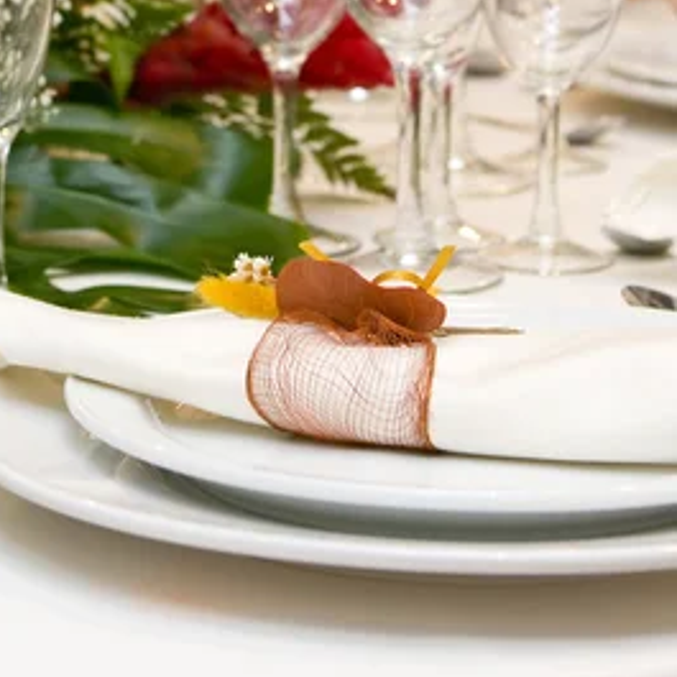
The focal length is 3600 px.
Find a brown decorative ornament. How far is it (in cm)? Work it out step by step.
Location: (353, 300)
Endpoints: (277, 284), (445, 318)
Apparent span = √((445 - 277)² + (318 - 284)²) = 171 px
Actual span ≈ 5.4 cm
Depth = focal length · actual span / apparent span = 3600 · 5.4 / 171 = 113.7 cm
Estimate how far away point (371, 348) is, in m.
1.11
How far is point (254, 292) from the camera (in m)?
1.17
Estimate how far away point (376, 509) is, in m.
1.07
